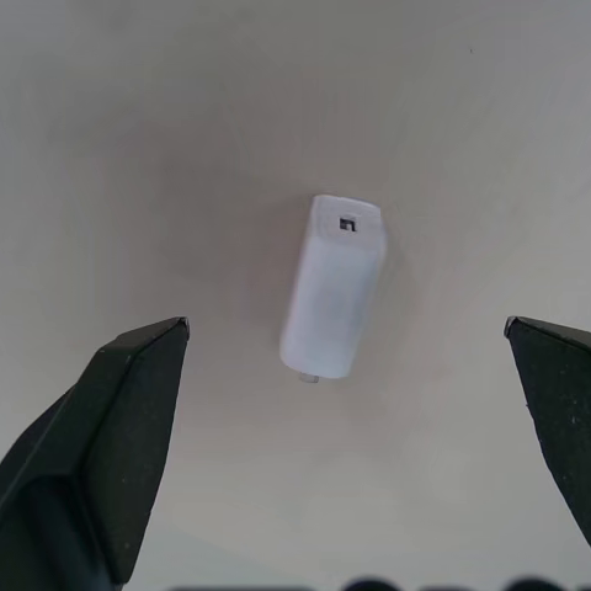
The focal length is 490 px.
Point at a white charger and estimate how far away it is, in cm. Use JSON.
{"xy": [334, 286], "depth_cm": 14.0}
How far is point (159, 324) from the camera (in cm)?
9.8
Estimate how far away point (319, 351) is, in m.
0.152
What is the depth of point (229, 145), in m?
0.145
